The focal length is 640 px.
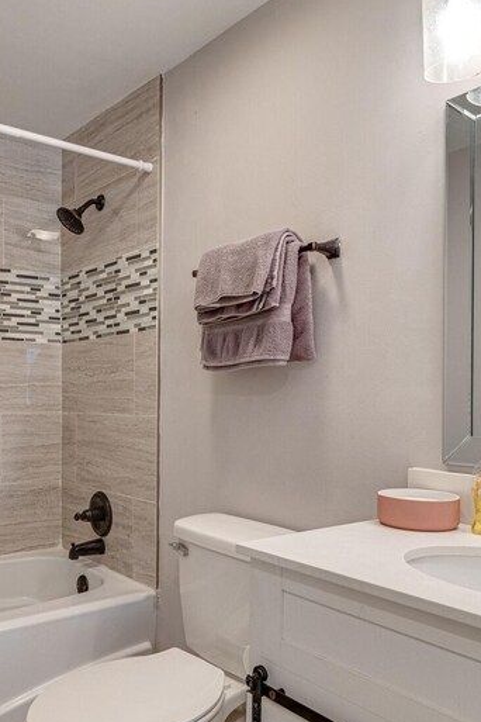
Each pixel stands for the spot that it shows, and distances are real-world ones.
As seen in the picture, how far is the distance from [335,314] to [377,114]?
49 centimetres

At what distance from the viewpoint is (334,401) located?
5.49 feet

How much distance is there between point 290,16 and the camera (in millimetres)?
1889

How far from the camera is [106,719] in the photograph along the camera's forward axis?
4.24ft

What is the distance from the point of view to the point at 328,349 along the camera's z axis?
5.57 ft

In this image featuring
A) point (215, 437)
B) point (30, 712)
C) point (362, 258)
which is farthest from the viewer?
point (215, 437)

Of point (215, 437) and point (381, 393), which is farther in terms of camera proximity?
point (215, 437)

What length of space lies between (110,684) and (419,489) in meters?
0.86

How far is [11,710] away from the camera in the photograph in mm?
1836

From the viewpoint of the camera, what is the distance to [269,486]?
183 cm

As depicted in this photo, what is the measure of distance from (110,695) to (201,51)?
1953 mm

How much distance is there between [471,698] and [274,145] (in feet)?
5.05

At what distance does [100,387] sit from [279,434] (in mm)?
1039

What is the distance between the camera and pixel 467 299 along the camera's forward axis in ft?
4.66

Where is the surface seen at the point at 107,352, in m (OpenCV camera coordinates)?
(-0.54, -0.03, 2.57)

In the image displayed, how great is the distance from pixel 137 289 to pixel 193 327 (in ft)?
1.29

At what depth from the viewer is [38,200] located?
2864 millimetres

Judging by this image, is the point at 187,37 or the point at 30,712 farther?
the point at 187,37

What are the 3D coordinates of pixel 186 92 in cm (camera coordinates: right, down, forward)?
(-19, -90, 224)

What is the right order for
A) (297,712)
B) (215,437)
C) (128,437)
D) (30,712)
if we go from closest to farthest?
(297,712)
(30,712)
(215,437)
(128,437)

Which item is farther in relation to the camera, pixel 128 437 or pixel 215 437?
pixel 128 437

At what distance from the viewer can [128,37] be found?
2.10m

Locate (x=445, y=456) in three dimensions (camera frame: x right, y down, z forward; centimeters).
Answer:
(44, 21, 141)
